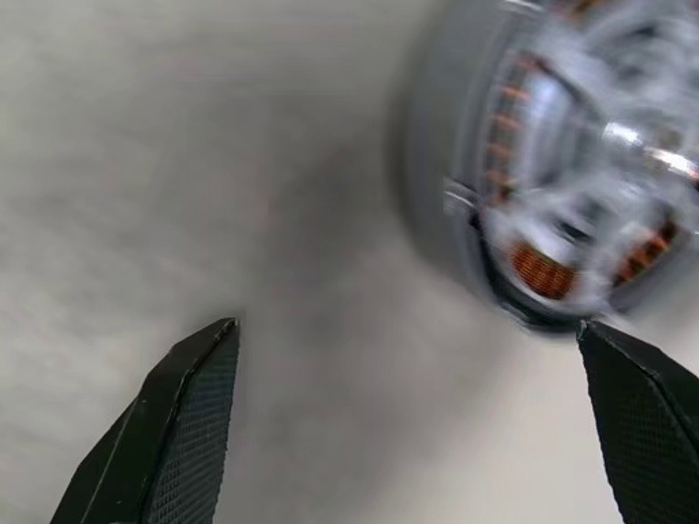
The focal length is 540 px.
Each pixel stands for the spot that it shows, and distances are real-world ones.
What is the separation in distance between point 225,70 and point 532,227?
6.6cm

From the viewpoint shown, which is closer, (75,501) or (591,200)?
(75,501)

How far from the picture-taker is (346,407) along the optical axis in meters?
0.13

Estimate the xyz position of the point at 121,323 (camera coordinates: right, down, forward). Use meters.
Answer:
(-0.040, 0.011, 0.094)

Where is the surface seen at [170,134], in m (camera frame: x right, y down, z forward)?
(-0.029, -0.021, 0.088)

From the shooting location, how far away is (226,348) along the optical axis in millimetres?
91

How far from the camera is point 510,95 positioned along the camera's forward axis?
0.311 ft

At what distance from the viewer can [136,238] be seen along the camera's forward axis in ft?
0.30

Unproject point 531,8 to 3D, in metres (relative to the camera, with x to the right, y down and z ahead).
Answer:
(0.030, -0.042, 0.089)

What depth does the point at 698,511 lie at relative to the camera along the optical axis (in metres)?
0.07

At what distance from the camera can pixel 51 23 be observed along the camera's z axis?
0.07 m

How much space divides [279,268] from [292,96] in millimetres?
32

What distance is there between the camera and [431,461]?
14.5 centimetres

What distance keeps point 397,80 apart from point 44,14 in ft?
0.19

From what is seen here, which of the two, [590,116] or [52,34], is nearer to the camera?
[52,34]

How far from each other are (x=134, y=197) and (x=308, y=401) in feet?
0.19

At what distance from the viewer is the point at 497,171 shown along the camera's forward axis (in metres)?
0.10

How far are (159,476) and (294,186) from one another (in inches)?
2.19

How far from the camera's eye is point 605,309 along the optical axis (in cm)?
13.1
